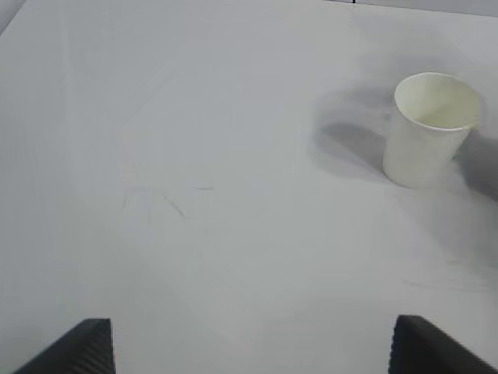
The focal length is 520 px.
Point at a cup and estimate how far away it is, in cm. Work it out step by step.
Position in the image: (435, 117)
Edges: (423, 185), (442, 74)
Size in the image = √((442 − 423)² + (185 − 74)²) = 113 px
Actual size ≈ 9.5 cm
Distance = focal length × actual size / size in the image = 520 × 9.5 / 113 = 43.7 cm
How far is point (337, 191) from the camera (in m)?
0.473
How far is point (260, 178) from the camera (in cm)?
48.1
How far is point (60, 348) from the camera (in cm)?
10.2
